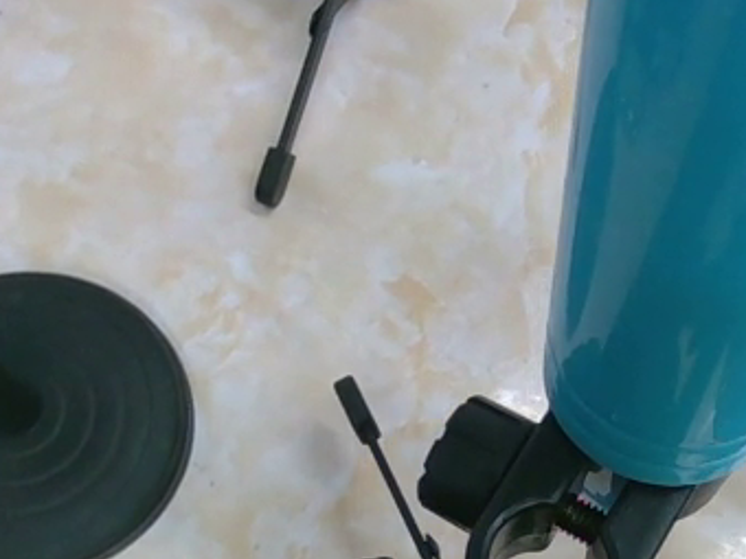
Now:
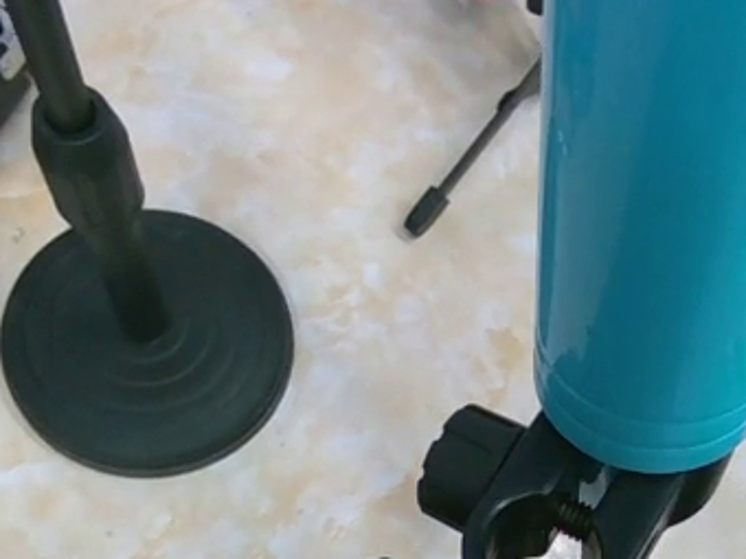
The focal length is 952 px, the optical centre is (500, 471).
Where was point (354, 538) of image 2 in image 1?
[322, 554]
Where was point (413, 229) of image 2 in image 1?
[267, 199]
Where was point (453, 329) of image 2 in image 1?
[348, 296]
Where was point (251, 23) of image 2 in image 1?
[5, 23]
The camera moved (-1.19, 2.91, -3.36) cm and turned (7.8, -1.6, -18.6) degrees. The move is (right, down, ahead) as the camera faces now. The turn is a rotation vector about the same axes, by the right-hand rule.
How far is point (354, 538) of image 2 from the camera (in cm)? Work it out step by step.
In image 1: (322, 554)
Lens distortion: small
Corrected for the turn = (322, 554) rotated by (-7.8, 1.6, 18.6) degrees = (308, 626)
Parallax in y = 626 - 538 = 88 px
Pixels from centre = 626 - 471 = 155 px
Depth = (focal length × move down - pixels from centre × move ahead) / parallax = (952 × 2.91 - 155 × (-3.36)) / 88 = (2770.32 - (-520.8)) / 88 = 3291.12 / 88 = 37.4 cm
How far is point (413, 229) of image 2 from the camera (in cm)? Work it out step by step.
In image 1: (267, 199)
Lens distortion: small
Corrected for the turn = (267, 199) rotated by (-7.8, 1.6, 18.6) degrees = (376, 281)
Parallax in y = 281 - 229 = 52 px
Pixels from centre = 281 - 471 = -190 px
Depth = (focal length × move down - pixels from centre × move ahead) / parallax = (952 × 2.91 - (-190) × (-3.36)) / 52 = (2770.32 - 638.4) / 52 = 2131.92 / 52 = 41.0 cm
